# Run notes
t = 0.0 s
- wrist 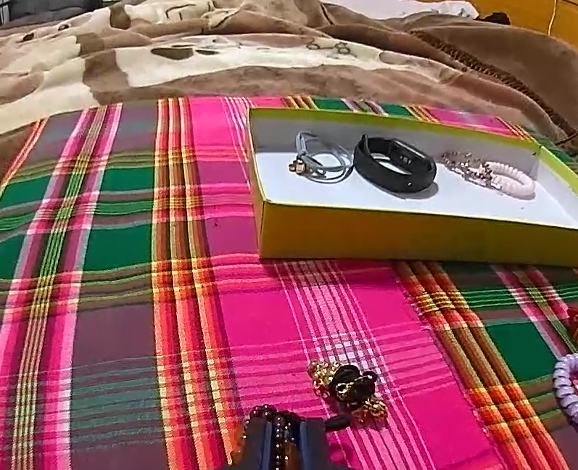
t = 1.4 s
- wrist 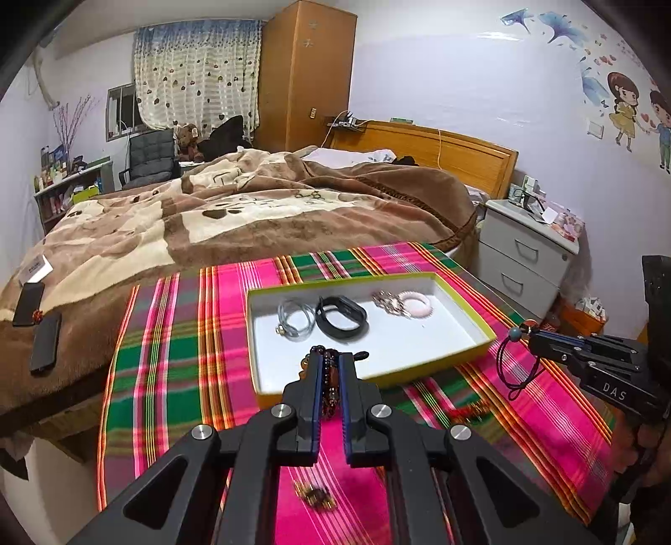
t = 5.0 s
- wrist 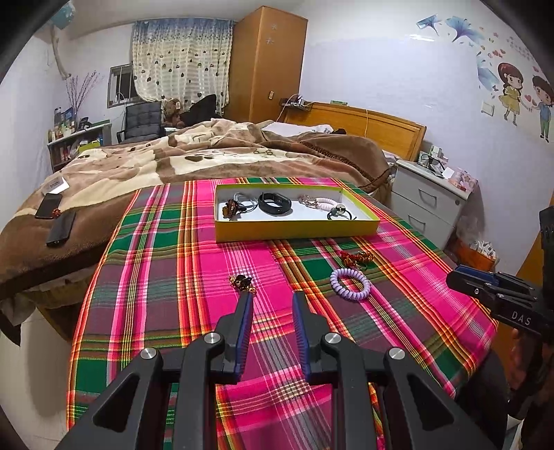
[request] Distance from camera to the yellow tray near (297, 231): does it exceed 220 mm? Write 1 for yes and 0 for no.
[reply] 1
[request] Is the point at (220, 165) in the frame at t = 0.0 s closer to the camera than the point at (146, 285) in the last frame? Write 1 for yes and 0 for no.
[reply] 0
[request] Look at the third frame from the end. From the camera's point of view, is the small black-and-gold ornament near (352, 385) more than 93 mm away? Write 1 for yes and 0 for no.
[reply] 1
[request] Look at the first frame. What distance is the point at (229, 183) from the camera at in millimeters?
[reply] 299
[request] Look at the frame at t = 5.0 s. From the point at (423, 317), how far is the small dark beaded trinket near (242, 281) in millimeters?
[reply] 233
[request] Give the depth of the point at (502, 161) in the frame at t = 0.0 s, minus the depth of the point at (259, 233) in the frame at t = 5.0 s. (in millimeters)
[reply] 80
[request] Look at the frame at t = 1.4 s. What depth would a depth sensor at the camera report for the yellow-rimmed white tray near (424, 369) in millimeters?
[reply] 246
